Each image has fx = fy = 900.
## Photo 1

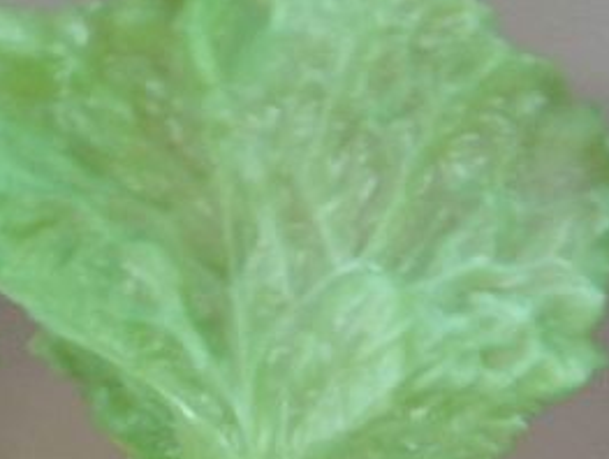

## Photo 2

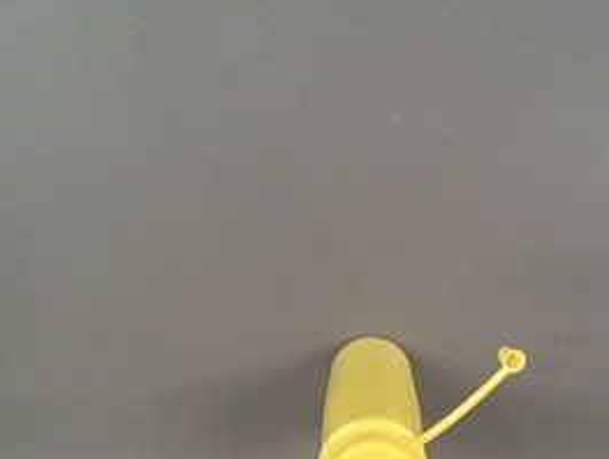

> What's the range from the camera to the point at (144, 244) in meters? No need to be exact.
0.51
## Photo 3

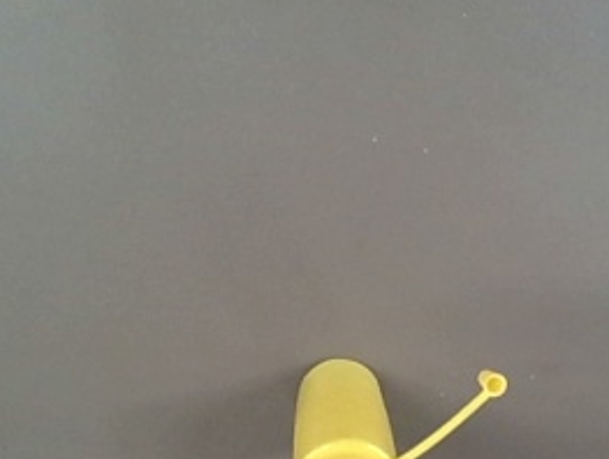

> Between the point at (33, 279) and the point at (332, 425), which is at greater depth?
point at (33, 279)
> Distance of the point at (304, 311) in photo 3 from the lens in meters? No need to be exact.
0.50
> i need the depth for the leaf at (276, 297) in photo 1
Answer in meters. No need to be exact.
0.13
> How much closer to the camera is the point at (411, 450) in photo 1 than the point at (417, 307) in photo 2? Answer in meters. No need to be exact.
0.37
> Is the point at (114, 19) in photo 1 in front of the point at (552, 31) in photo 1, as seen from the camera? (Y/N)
Y
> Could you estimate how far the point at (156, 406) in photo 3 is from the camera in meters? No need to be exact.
0.51
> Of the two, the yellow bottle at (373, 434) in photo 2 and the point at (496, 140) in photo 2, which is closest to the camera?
yellow bottle at (373, 434) in photo 2
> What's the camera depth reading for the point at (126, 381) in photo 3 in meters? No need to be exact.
0.51
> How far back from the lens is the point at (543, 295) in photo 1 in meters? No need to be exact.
0.14
